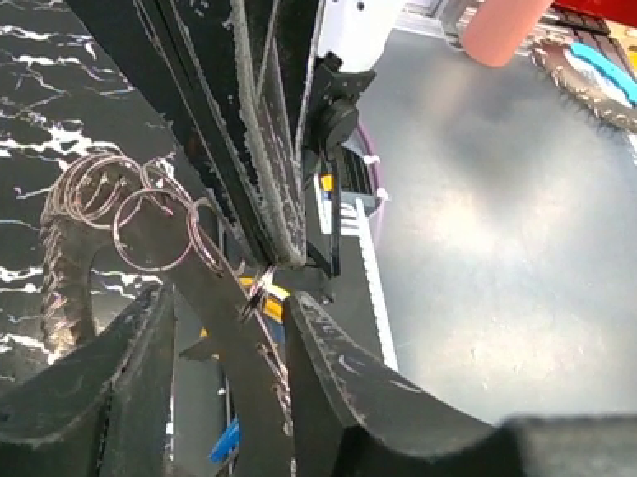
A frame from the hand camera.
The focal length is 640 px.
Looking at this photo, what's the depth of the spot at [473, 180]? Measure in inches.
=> approximately 26 inches
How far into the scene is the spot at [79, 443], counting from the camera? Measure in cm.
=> approximately 6 centimetres
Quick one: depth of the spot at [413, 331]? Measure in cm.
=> approximately 53 centimetres
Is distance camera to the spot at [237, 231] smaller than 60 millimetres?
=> no
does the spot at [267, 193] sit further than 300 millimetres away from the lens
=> no
